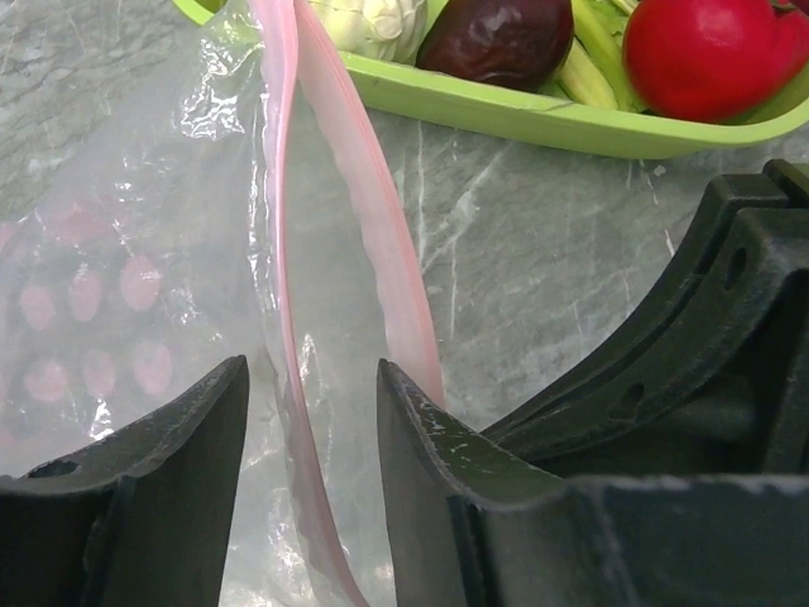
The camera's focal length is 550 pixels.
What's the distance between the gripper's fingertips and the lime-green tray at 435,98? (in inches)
The gap is 7.0 inches.

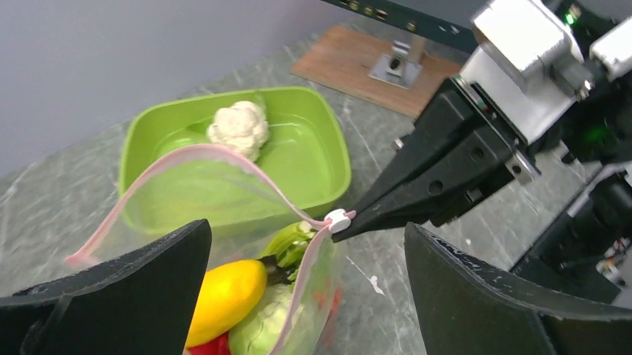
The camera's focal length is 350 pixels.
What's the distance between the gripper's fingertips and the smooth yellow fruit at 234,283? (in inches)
The gap is 7.4 inches.

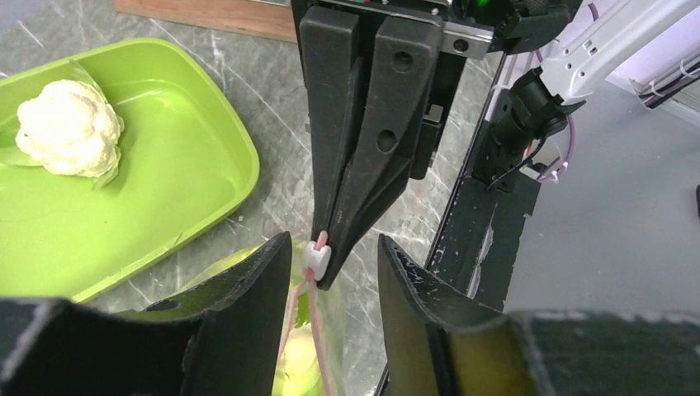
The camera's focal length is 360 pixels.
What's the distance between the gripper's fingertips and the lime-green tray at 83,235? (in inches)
The gap is 17.1 inches.

